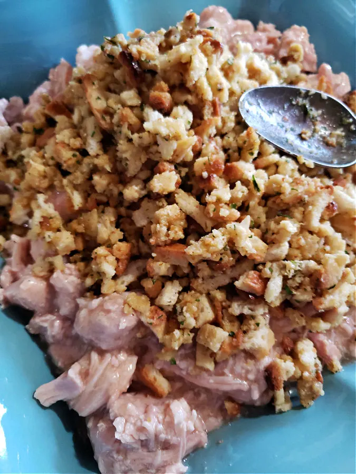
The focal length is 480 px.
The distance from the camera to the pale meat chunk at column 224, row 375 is twenty-one centimetres.
